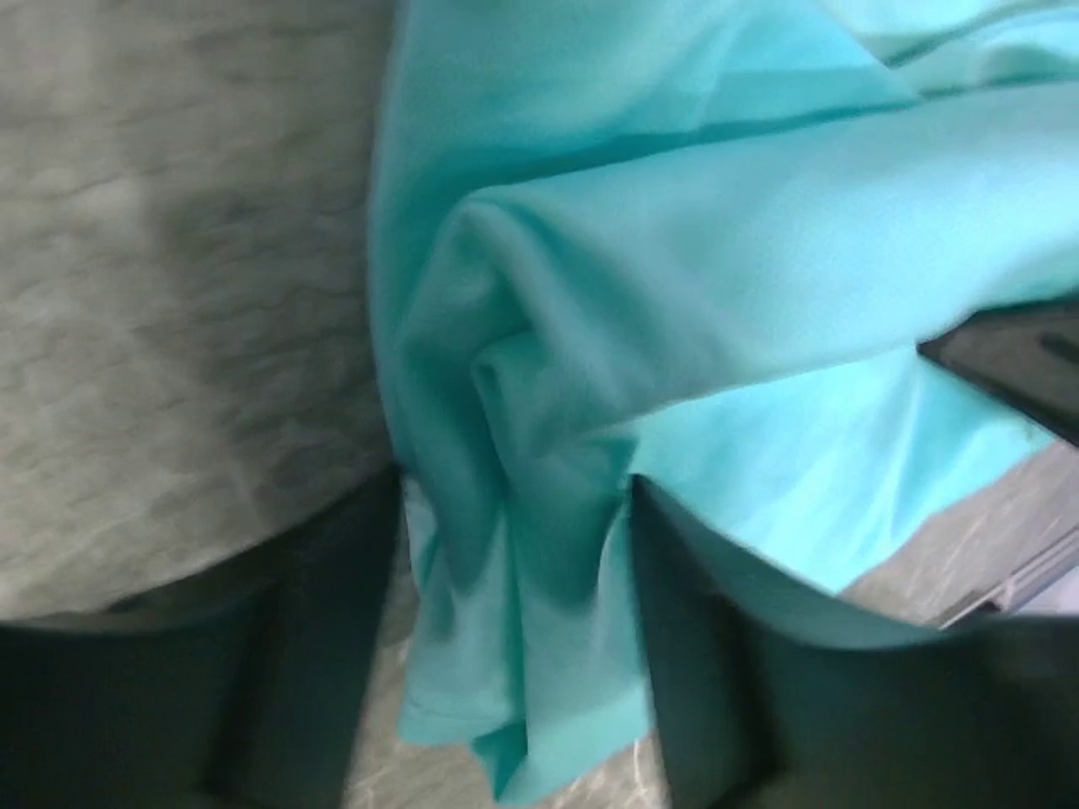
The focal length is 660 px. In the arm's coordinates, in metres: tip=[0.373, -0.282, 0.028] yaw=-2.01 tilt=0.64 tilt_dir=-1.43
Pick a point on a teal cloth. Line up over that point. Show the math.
Teal cloth: at (676, 228)
Where the gripper would land: (510, 487)
Gap right in the picture ≈ 0.032 m
Gap up in the picture ≈ 0.057 m
Picture right, in the arm's axes = (cos(yaw), sin(yaw)) = (cos(-2.01), sin(-2.01)) = (-0.425, -0.905)
Picture up, in the arm's axes = (-sin(yaw), cos(yaw)) = (0.905, -0.425)
Move = gap right × picture right + gap up × picture up = 0.032 × (-0.425, -0.905) + 0.057 × (0.905, -0.425) = (0.038, -0.053) m
Goal = tip + move = (0.373, -0.282) + (0.038, -0.053) = (0.411, -0.335) m
Length of the move = √(0.038² + (-0.053)²) = 0.065 m
Lined up already (within 0.02 m)? 0.065 ≥ 0.02, so no
